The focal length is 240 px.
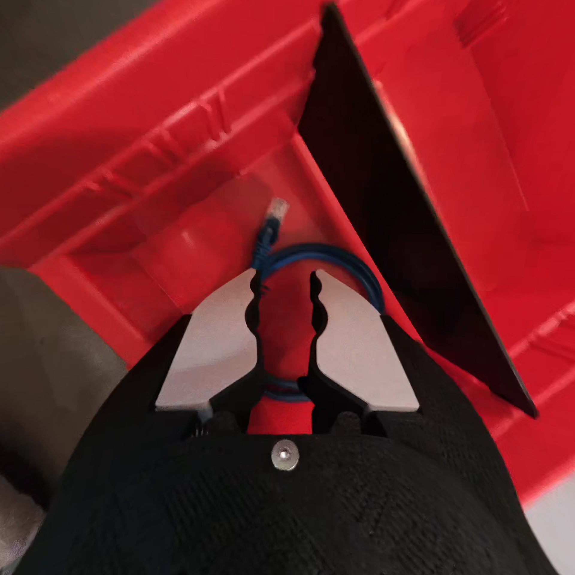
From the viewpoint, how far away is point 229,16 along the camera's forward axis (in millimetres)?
62

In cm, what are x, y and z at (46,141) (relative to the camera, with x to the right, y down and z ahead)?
(-6.1, -3.7, 6.1)

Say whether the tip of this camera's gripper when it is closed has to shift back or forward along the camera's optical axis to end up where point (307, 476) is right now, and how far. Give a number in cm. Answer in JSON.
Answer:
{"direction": "back", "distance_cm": 9.8}

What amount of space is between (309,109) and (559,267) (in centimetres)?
21.1

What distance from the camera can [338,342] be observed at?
0.08 meters

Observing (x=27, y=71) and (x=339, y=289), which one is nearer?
(x=339, y=289)

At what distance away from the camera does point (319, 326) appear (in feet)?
0.34

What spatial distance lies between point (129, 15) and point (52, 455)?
283 mm

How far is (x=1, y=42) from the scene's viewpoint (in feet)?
0.42

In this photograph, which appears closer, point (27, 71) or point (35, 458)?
point (27, 71)

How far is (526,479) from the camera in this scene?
0.11 metres

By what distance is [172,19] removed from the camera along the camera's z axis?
5.6 cm

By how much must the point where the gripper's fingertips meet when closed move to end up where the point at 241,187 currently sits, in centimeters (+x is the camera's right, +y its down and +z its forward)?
(-2.9, -5.7, 1.2)

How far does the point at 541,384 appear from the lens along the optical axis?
134mm

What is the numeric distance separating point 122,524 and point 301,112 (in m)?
0.16

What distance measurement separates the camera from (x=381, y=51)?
12.7 centimetres

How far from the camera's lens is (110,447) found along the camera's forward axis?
54 mm

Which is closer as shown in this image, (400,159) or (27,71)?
(400,159)

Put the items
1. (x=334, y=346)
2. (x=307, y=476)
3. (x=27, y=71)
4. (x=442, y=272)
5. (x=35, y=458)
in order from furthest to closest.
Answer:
(x=35, y=458) → (x=27, y=71) → (x=442, y=272) → (x=334, y=346) → (x=307, y=476)

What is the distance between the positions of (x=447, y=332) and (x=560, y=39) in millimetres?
166

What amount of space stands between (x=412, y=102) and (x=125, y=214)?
0.19 m

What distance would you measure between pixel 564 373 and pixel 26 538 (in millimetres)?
321

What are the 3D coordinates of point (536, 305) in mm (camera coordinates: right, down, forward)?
(173, 13, 167)

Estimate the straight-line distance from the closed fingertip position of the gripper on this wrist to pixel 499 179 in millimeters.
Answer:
180

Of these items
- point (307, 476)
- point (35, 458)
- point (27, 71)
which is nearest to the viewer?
point (307, 476)

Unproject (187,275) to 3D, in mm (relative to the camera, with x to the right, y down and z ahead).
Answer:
(-67, -8, 161)

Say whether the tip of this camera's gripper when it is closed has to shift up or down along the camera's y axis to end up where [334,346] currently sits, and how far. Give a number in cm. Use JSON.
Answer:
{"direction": "down", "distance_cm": 2.8}
